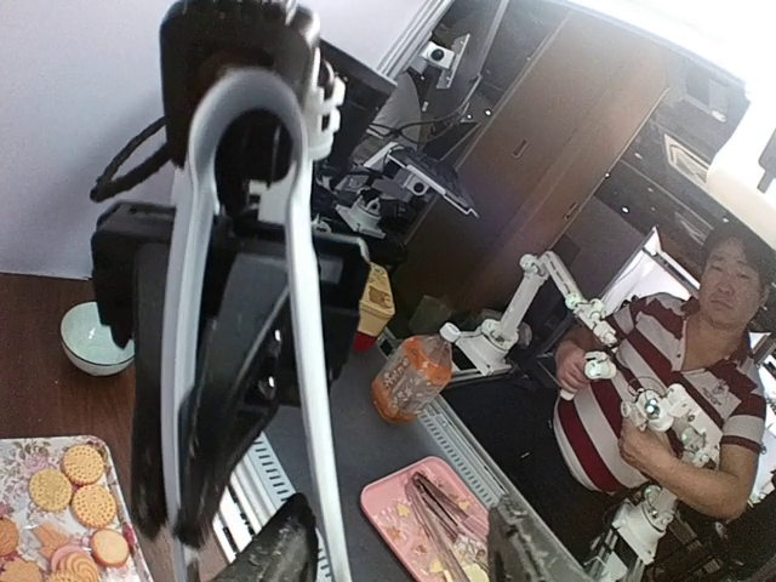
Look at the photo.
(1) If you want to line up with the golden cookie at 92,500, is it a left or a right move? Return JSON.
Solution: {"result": "left"}
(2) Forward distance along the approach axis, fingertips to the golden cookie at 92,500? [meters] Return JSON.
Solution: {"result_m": 0.126}
